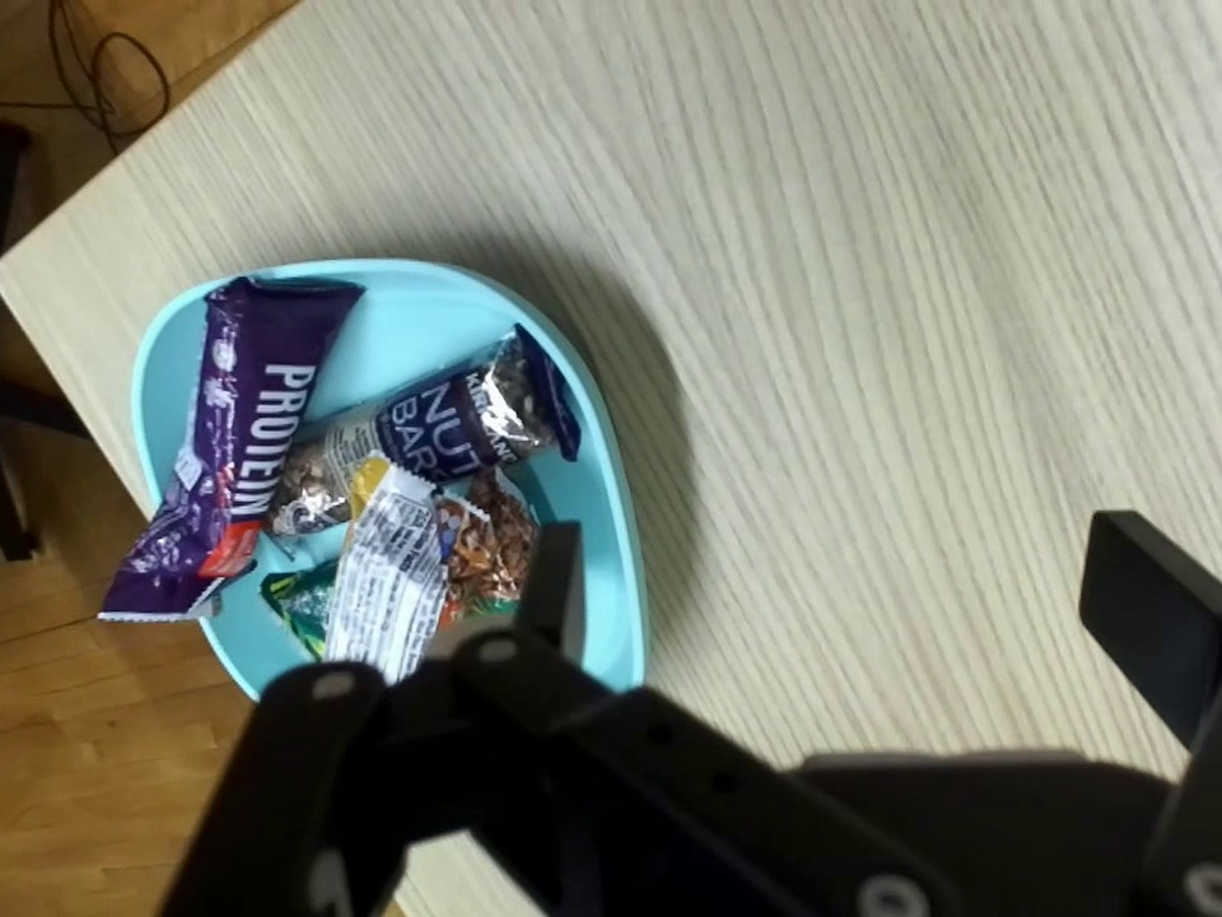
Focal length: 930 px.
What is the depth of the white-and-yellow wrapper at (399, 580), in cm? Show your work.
Physical size ≈ 3.5 cm
Edge pixels: (345, 553), (446, 603)
Size in the image = √((446 - 345)² + (603 - 553)²) = 113 px
Distance from the camera = focal length · physical size / size in the image = 930 · 3.5 / 113 = 28.8 cm
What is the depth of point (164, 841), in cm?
182.8
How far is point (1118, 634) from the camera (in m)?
0.148
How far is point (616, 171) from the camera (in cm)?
26.8
